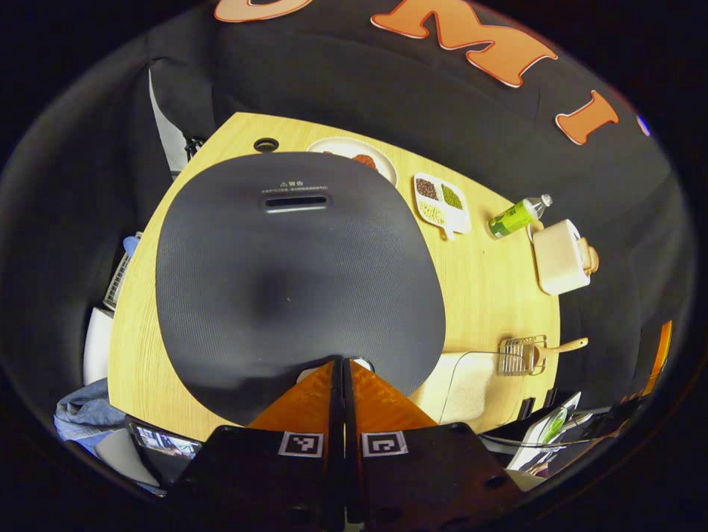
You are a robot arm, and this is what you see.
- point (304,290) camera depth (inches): 6.1
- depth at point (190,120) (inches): 22.5
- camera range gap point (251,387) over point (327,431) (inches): 2.0
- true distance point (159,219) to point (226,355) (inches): 14.5
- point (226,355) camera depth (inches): 5.0
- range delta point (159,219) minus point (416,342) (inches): 5.7
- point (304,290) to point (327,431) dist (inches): 4.0
